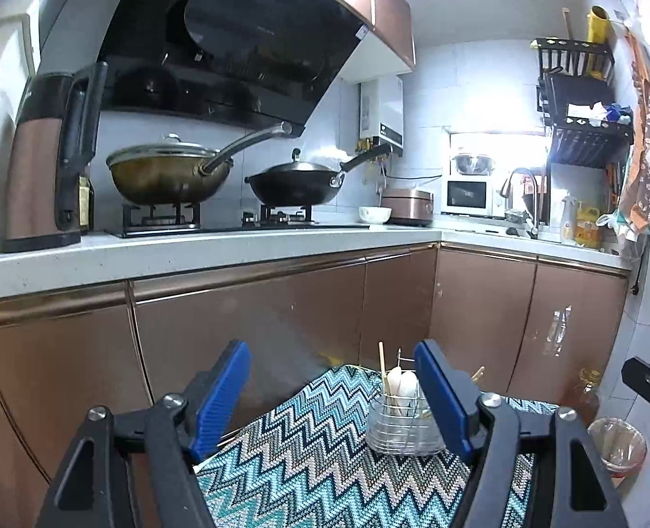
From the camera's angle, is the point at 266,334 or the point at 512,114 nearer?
the point at 266,334

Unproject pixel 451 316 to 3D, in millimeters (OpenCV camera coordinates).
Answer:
(565, 234, 1173)

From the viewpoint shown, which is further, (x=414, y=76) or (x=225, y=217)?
(x=414, y=76)

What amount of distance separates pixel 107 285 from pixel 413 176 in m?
1.805

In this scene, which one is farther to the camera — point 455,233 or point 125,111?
point 455,233

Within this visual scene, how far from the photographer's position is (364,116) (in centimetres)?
148.4

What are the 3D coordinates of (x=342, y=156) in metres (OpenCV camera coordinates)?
(0.093, -0.587, 1.479)

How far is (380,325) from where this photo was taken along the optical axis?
853mm

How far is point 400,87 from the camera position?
1.582 m

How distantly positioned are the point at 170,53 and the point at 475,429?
953mm

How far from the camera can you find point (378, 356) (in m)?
0.881

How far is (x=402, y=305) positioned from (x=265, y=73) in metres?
0.925

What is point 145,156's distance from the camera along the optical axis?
1.486ft

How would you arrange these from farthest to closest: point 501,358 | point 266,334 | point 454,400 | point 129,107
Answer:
point 501,358
point 129,107
point 266,334
point 454,400

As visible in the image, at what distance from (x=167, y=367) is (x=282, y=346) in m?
0.238

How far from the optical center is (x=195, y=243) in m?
0.374

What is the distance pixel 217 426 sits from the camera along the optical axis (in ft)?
0.267

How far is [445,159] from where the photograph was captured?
1.612 m

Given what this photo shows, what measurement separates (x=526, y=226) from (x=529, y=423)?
154.4 centimetres

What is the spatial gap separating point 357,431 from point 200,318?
0.337 metres

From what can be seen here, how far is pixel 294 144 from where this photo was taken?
1.219m

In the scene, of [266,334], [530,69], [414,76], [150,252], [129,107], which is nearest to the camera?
[150,252]

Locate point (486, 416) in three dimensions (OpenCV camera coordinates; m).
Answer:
(0.050, 0.048, 0.069)
